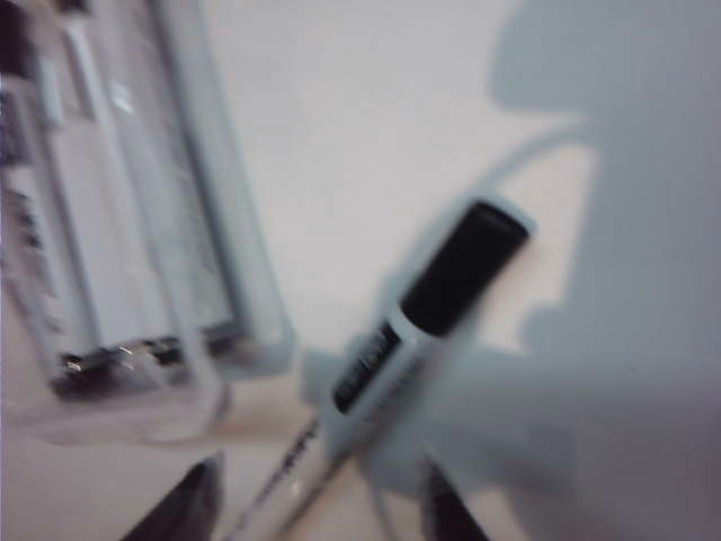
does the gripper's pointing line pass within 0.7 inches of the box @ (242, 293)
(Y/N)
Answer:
N.
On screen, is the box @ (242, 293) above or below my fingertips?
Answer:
Above.
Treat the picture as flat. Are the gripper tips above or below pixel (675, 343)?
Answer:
Below.
